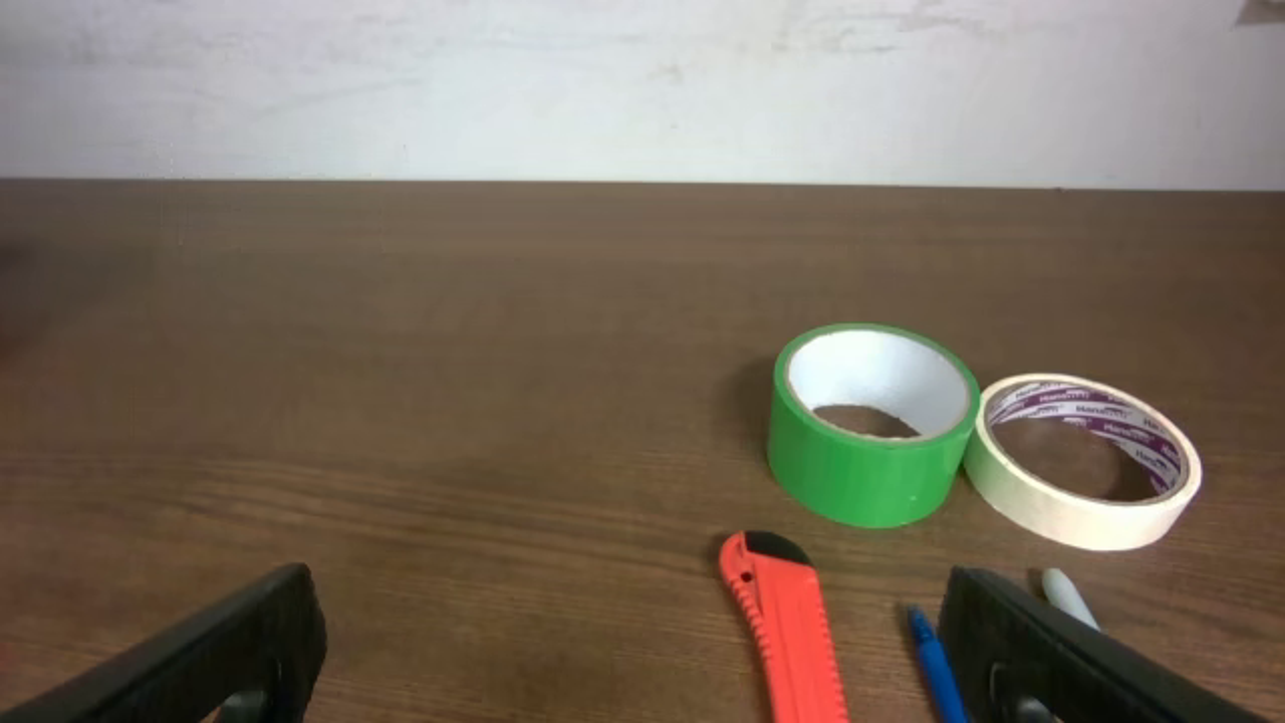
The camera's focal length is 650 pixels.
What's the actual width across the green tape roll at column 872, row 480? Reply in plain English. It's about 80 millimetres across.
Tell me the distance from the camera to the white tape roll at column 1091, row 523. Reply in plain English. Roughly 268 millimetres from the viewpoint.
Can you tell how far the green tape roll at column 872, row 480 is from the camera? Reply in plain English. 273 millimetres or so.
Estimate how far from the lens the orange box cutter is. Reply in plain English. I'd estimate 261 millimetres.
